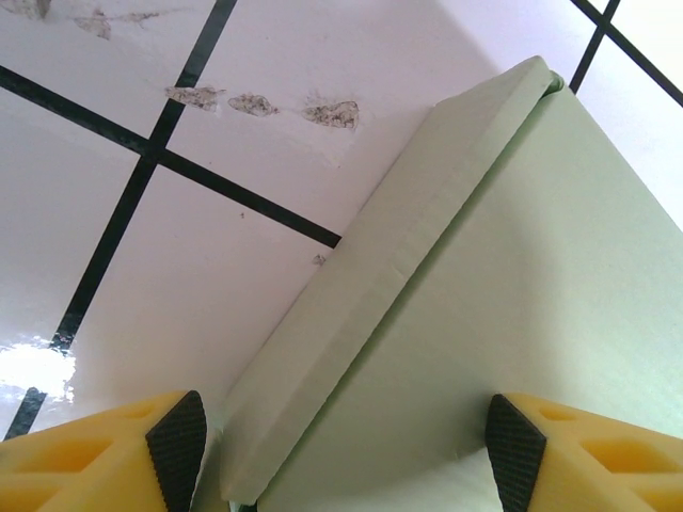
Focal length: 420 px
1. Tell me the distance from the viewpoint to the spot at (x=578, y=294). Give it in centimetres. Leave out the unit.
9.2
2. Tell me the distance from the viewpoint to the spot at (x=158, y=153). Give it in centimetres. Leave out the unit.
9.8
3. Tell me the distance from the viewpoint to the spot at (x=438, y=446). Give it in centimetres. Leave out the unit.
8.7
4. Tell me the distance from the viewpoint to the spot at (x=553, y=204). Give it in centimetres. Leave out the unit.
8.6
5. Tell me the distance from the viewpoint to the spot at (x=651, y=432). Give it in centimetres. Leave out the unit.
7.0
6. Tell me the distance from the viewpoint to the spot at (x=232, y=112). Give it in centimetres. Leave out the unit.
10.2
